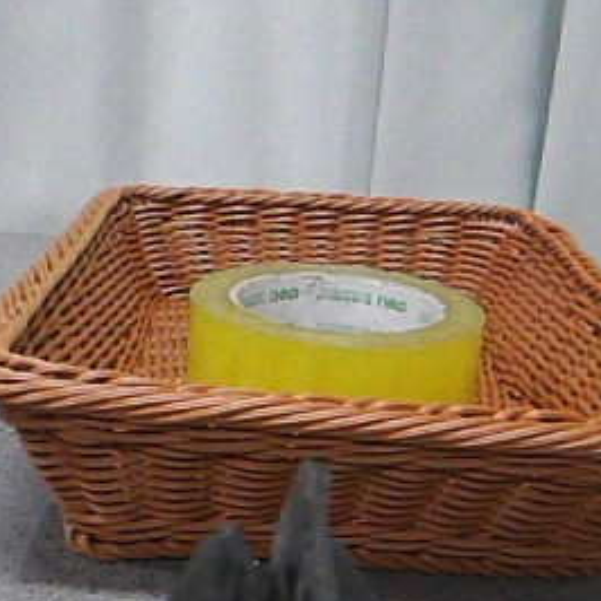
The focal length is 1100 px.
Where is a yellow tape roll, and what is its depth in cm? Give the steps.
Position in the image: (398, 344)
Edges: (191, 318), (479, 342)
Apparent size = sqrt((479 - 191)^2 + (342 - 318)^2) = 289 px
Physical size ≈ 10.3 cm
Distance from the camera = focal length * physical size / apparent size = 1100 * 10.3 / 289 = 39.2 cm
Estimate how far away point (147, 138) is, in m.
0.765
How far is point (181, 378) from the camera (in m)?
0.491
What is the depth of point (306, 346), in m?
0.366
